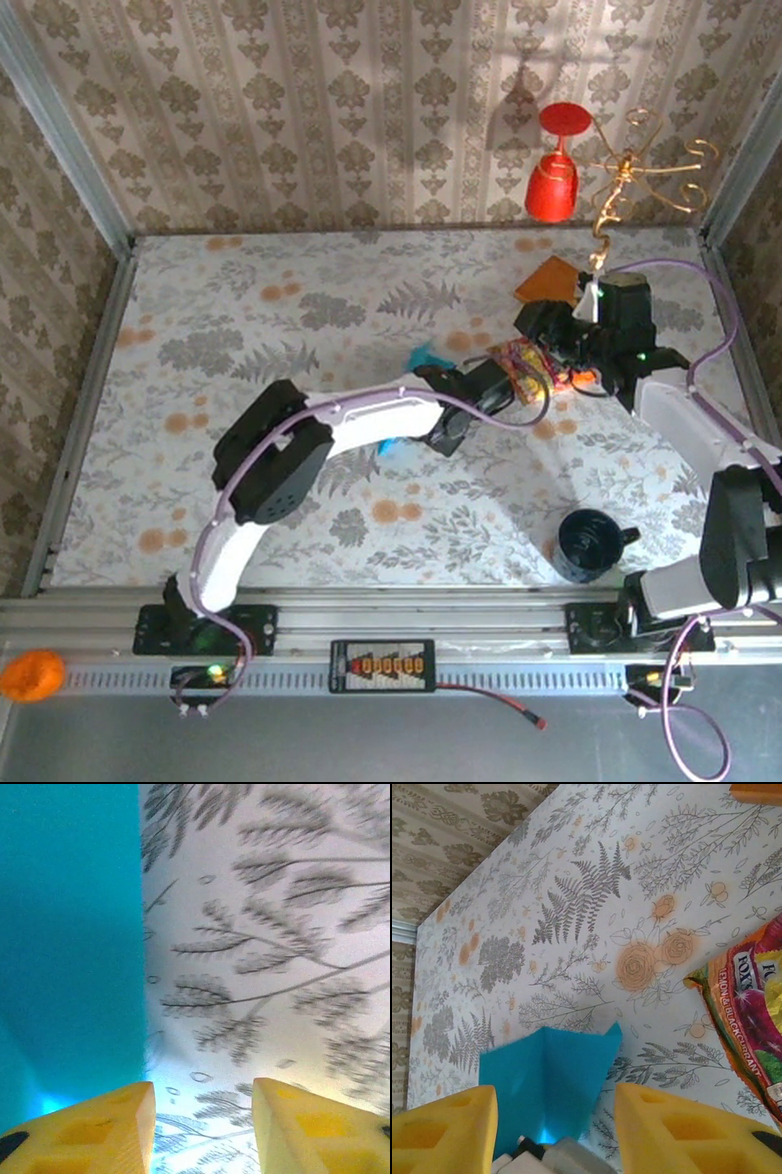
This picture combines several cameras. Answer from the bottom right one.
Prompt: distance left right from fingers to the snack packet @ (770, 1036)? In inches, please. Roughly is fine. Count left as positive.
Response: -5

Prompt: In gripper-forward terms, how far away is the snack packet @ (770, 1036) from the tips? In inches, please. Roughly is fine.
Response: 3

